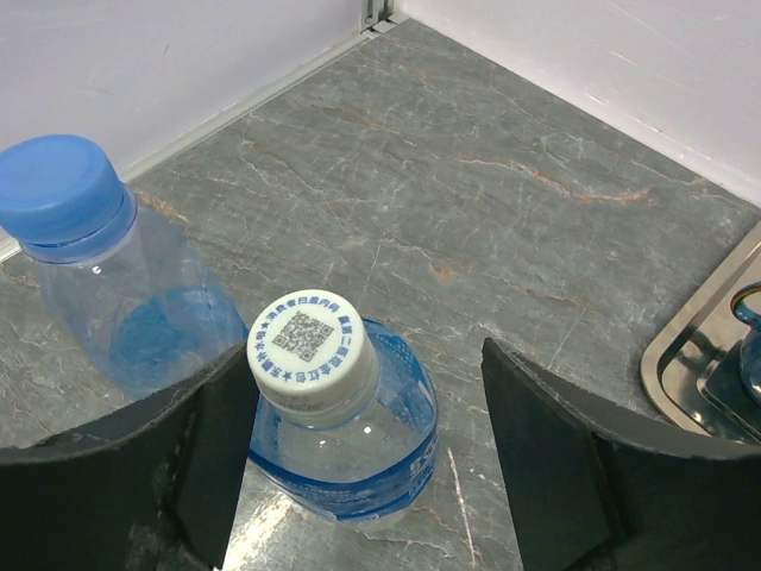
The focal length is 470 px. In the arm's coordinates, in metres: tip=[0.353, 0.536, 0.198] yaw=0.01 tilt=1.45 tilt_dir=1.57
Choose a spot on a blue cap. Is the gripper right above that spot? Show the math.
Blue cap: at (67, 207)
Where the gripper would land: (359, 471)
Error right in the picture: about -0.080 m
Error up in the picture: about 0.018 m
Picture right, in the arm's axes = (cos(yaw), sin(yaw)) = (cos(0.01), sin(0.01)) = (1.000, 0.010)
Picture up, in the arm's axes = (-sin(yaw), cos(yaw)) = (-0.010, 1.000)
Move = error right * picture right + error up * picture up = -0.080 * (1.000, 0.010) + 0.018 * (-0.010, 1.000) = (-0.080, 0.017) m
Target = tip + move = (0.353, 0.536) + (-0.080, 0.017) = (0.273, 0.553) m
Distance to move = sqrt((-0.080)^2 + 0.017^2) = 0.082 m
Lined up (within 0.02 m)? 0.082 >= 0.02, so no
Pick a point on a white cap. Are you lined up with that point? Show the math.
White cap: at (313, 359)
Where the gripper would land: (359, 471)
Error right in the picture: about -0.016 m
Error up in the picture: about -0.015 m (measured parallel to the ground, though from here the point appears above the landing spot)
Picture right, in the arm's axes = (cos(yaw), sin(yaw)) = (cos(0.01), sin(0.01)) = (1.000, 0.010)
Picture up, in the arm's axes = (-sin(yaw), cos(yaw)) = (-0.010, 1.000)
Move = error right * picture right + error up * picture up = -0.016 * (1.000, 0.010) + (-0.015) * (-0.010, 1.000) = (-0.016, -0.015) m
Target = tip + move = (0.353, 0.536) + (-0.016, -0.015) = (0.337, 0.521) m
Distance to move = sqrt((-0.016)^2 + (-0.015)^2) = 0.022 m
Lined up (within 0.02 m)? 0.022 >= 0.02, so no
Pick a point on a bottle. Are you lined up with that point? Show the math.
Bottle: at (125, 280)
Where the gripper would land: (359, 471)
Error right in the picture: about -0.078 m
Error up in the picture: about 0.018 m
Picture right, in the arm's axes = (cos(yaw), sin(yaw)) = (cos(0.01), sin(0.01)) = (1.000, 0.010)
Picture up, in the arm's axes = (-sin(yaw), cos(yaw)) = (-0.010, 1.000)
Move = error right * picture right + error up * picture up = -0.078 * (1.000, 0.010) + 0.018 * (-0.010, 1.000) = (-0.078, 0.017) m
Target = tip + move = (0.353, 0.536) + (-0.078, 0.017) = (0.275, 0.553) m
Distance to move = sqrt((-0.078)^2 + 0.017^2) = 0.080 m
Lined up (within 0.02 m)? 0.080 >= 0.02, so no
